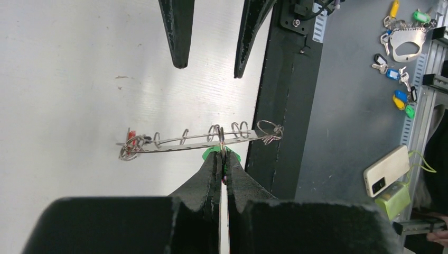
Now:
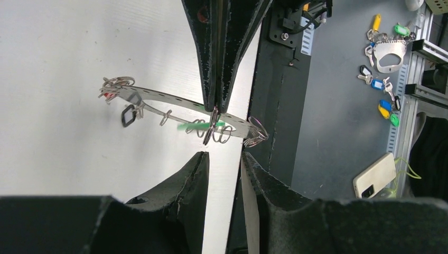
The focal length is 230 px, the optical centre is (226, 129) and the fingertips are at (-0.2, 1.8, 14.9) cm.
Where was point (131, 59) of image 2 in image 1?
[141, 44]
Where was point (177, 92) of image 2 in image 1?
[187, 79]
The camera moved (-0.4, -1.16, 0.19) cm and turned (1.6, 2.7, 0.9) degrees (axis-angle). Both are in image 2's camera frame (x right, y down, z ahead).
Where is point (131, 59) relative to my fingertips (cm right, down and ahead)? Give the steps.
Match in image 1: (141, 44)
Lens distortion: small
Without the rotation = (141, 44) rotated by (-1.6, -2.7, -0.9) degrees = (128, 51)
Shift in y = 51 - 59 = -8 px, too small to triangulate
Depth ≈ 34.1 cm
Right of the camera ≈ -14.3 cm
Down from the camera ≈ -10.4 cm
From the fingertips = (right, down, depth) - fingertips = (-14.3, -10.4, 34.1) - (-0.2, 1.8, 14.9) = (-14.1, -12.2, 19.2) cm
Would the fingertips close on that exact spot? no
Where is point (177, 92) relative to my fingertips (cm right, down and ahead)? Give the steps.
Match in image 1: (187, 79)
Lens distortion: small
Without the rotation = (187, 79) rotated by (-1.6, -2.7, -0.9) degrees = (175, 86)
Shift in y = 86 - 92 = -6 px, too small to triangulate
Depth ≈ 37.6 cm
Right of the camera = (x - centre x) · depth / focal length = (177 - 226) · 37.6 / 230 = -8.0 cm
Down from the camera = (y - centre y) · depth / focal length = (92 - 129) · 37.6 / 230 = -6.0 cm
From the fingertips = (right, down, depth) - fingertips = (-8.0, -6.0, 37.6) - (-0.2, 1.8, 14.9) = (-7.8, -7.8, 22.7) cm
Would the fingertips close on that exact spot? no
